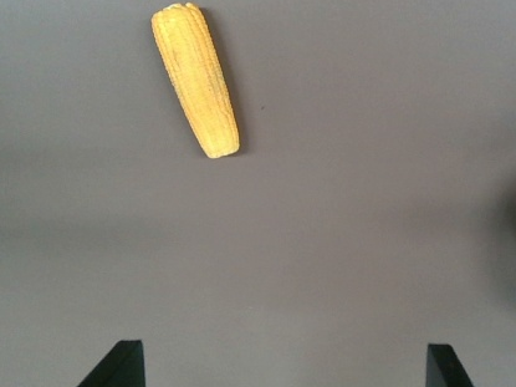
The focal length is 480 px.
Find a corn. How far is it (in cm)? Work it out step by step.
Position in the image: (182, 34)
Opposite edges: (172, 5), (222, 156)
Apparent size = sqrt((222 - 172)^2 + (156 - 5)^2) = 159 px
Actual size ≈ 15.2 cm
Distance = focal length * actual size / apparent size = 480 * 15.2 / 159 = 45.9 cm
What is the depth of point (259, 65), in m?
0.505
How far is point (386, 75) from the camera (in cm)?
50.7
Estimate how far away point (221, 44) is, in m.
0.499
